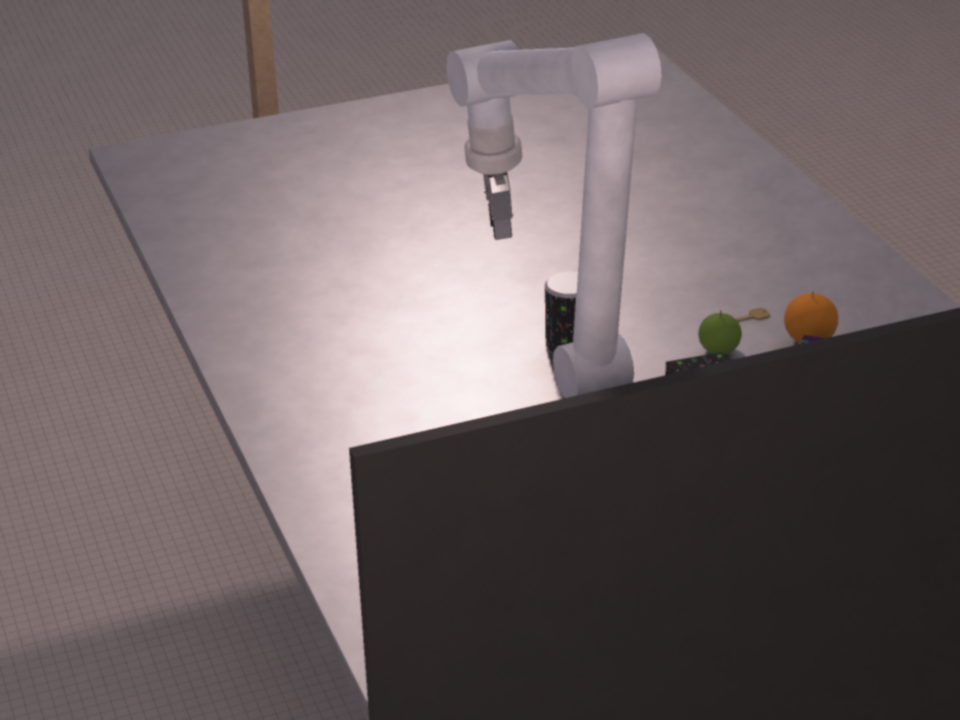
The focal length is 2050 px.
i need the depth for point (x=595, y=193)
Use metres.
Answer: 2.52
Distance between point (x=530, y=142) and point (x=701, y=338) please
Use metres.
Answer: 0.78
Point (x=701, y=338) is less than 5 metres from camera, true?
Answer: Yes.
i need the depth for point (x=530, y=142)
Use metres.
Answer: 3.68
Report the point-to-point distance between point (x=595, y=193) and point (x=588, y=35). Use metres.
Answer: 3.86
